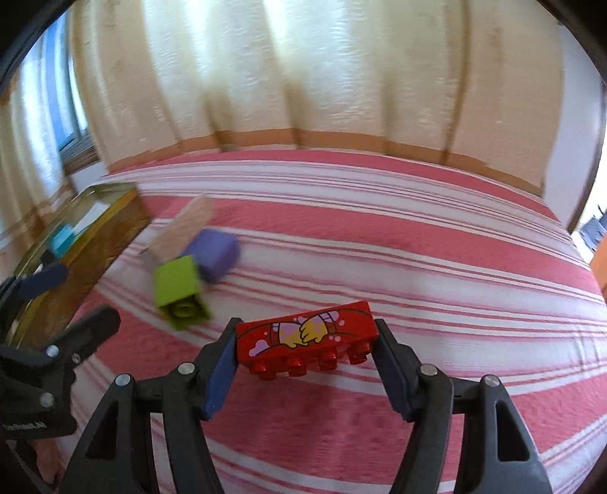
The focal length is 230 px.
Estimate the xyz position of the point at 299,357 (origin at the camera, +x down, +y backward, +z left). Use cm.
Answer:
(4.1, -9.5, 0.3)

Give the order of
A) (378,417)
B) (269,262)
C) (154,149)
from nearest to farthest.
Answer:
(378,417) < (269,262) < (154,149)

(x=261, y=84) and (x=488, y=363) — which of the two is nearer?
(x=488, y=363)

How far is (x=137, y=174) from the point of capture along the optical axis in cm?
39.4

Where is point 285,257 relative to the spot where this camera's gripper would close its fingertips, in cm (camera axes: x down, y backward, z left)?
(-4.1, -6.2, 1.8)

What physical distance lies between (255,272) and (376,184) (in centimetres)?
19.0

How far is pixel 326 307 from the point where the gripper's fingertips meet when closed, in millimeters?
30

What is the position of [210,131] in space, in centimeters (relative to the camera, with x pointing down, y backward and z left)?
(-24.9, -36.7, 18.3)

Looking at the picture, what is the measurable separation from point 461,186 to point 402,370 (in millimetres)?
317

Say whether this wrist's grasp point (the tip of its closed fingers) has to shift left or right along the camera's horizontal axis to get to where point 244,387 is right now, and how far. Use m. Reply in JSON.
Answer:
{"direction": "left", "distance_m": 0.037}

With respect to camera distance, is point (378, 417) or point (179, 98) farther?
point (179, 98)

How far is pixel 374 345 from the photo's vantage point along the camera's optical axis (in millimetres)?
99

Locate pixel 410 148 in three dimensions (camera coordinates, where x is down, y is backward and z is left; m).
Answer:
(-0.189, -0.328, -0.173)

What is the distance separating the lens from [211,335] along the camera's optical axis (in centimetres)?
14.2

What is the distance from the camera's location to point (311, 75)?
0.894 feet

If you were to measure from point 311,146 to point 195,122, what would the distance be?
23.0 cm

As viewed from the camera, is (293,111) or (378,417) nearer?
(378,417)

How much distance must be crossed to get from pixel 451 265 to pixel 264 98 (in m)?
0.354

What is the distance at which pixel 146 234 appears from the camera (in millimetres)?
228

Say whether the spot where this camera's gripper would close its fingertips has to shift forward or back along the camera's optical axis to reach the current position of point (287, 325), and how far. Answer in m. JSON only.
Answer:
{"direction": "back", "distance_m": 0.028}

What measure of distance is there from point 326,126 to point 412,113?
5.72 inches

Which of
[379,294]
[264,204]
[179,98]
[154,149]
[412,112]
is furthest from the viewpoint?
[154,149]

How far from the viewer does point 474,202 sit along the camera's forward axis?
247 millimetres

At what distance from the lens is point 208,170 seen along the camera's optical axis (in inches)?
13.39

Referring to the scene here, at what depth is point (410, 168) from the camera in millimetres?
307

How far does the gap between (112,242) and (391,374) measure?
0.914 ft

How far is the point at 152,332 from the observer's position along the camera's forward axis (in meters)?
0.142
